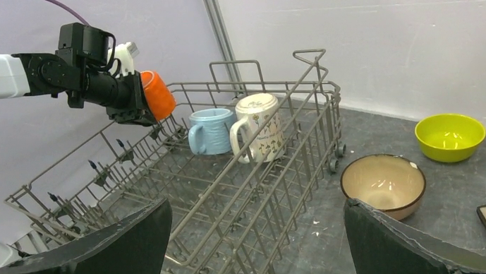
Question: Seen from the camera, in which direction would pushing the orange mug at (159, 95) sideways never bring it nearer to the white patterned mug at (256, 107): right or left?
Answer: left

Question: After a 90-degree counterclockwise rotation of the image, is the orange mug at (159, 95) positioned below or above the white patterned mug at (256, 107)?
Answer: below

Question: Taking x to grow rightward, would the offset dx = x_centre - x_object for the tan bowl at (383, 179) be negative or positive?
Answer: negative

